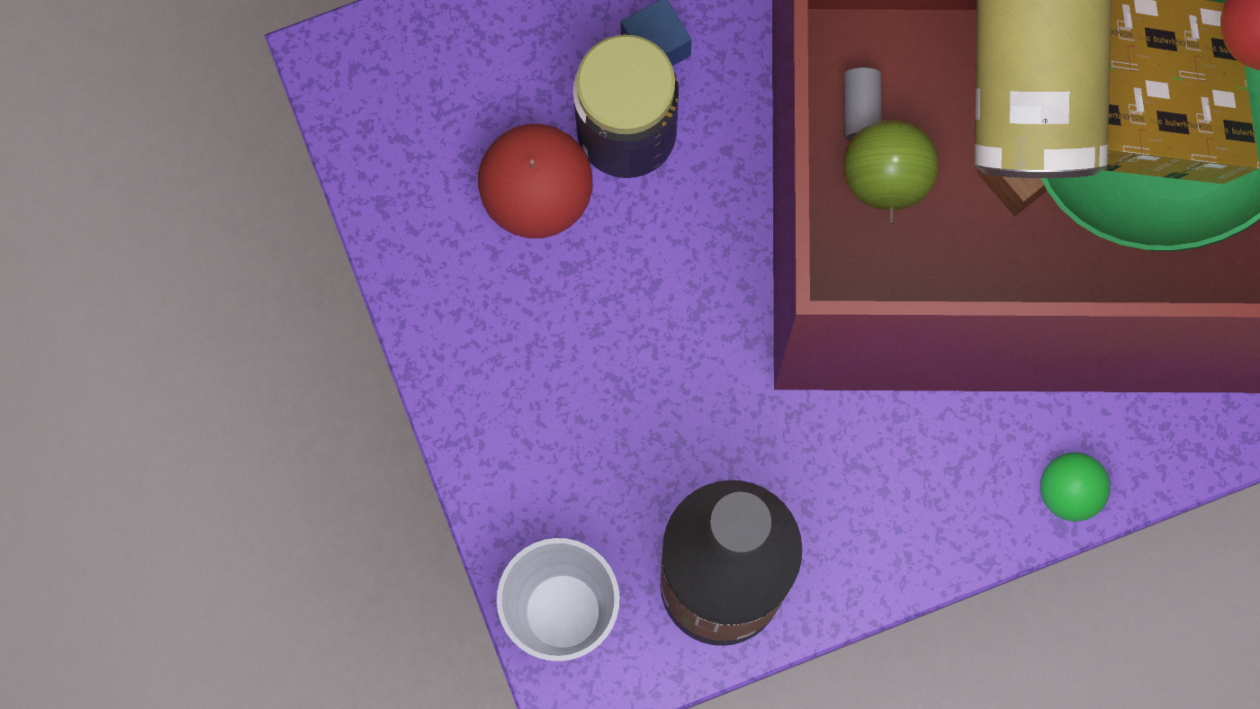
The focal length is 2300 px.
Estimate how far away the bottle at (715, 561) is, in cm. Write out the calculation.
Physical size: about 7.4 cm
Edge pixels: (661, 557), (799, 568)
Apparent size = sqrt((799 - 661)^2 + (568 - 557)^2) = 138 px
Depth = focal length * physical size / apparent size = 2300 * 7.4 / 138 = 123.3 cm
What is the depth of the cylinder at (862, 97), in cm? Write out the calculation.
Physical size: about 3.9 cm
Edge pixels: (862, 67), (862, 127)
Apparent size = 127 - 67 = 60 px
Depth = focal length * physical size / apparent size = 2300 * 3.9 / 60 = 149.5 cm
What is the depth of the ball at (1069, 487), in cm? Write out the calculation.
Physical size: about 4.2 cm
Edge pixels: (1040, 487), (1110, 487)
Apparent size = 1110 - 1040 = 70 px
Depth = focal length * physical size / apparent size = 2300 * 4.2 / 70 = 138.0 cm
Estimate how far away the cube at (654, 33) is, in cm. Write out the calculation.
Physical size: about 4.0 cm
Edge pixels: (641, 10), (672, 65)
Apparent size = sqrt((672 - 641)^2 + (65 - 10)^2) = 63 px
Depth = focal length * physical size / apparent size = 2300 * 4.0 / 63 = 146.0 cm
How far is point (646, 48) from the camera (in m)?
1.389
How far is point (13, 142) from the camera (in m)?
2.178
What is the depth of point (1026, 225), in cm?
147.2
